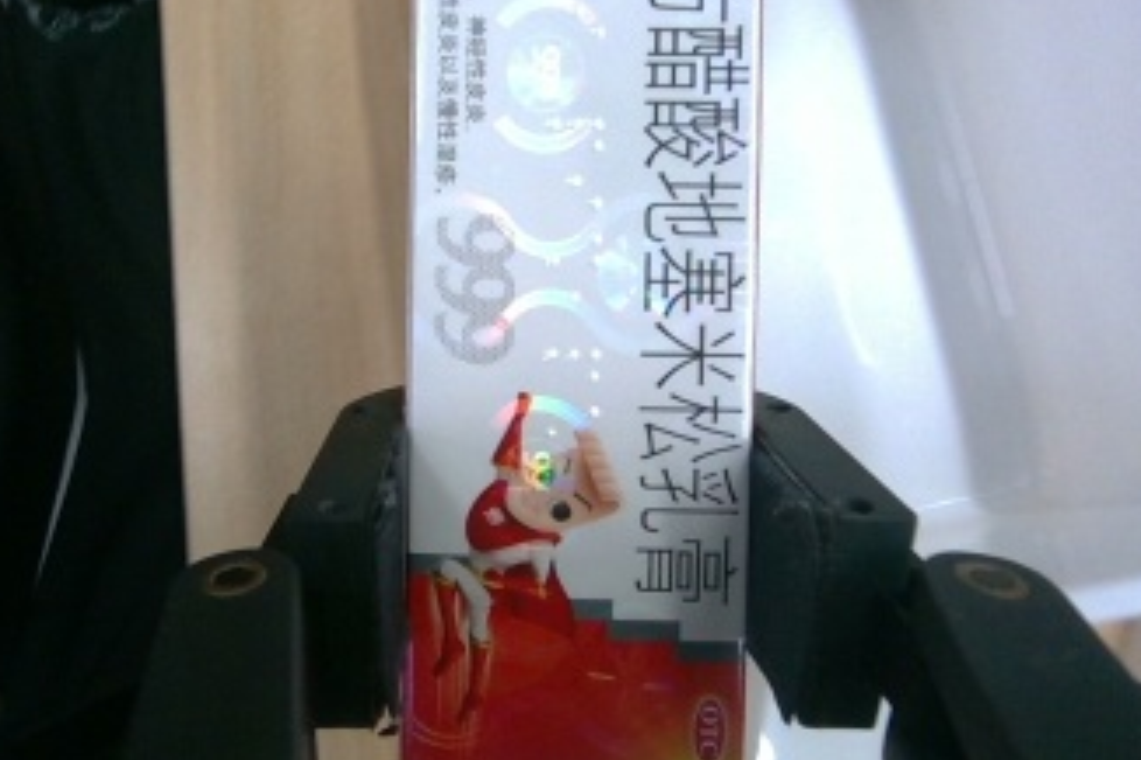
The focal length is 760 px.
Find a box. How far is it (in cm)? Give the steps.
Location: (586, 82)
Edge pixels: (411, 378), (751, 384)
Size in the image = √((751 − 411)² + (384 − 378)²) = 340 px
True size ≈ 4.0 cm
Depth = focal length × true size ÷ size in the image = 760 × 4.0 ÷ 340 = 8.9 cm
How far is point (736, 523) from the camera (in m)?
0.089
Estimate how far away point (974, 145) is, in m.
0.280
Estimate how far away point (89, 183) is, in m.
0.334
